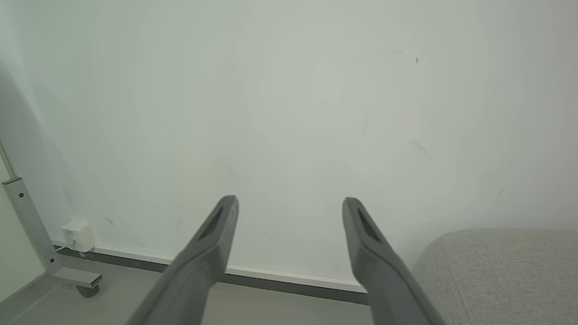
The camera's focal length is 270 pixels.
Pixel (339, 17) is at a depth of 47.6 cm.
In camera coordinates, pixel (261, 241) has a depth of 70.5 cm.
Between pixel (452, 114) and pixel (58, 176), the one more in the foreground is pixel (452, 114).
